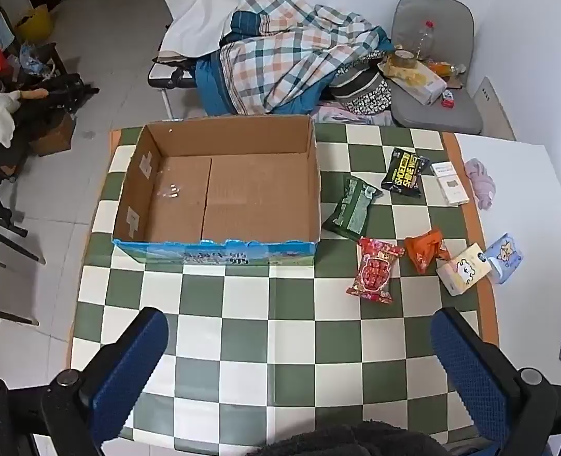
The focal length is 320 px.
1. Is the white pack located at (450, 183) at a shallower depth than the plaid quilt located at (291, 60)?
Yes
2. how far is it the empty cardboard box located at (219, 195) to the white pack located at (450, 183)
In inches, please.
19.2 in
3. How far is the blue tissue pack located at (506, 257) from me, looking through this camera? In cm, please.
52.0 cm
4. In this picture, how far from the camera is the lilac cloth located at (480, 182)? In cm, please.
59.2 cm
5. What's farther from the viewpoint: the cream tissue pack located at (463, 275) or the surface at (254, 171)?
The surface at (254, 171)
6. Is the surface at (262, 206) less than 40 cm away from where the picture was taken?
No
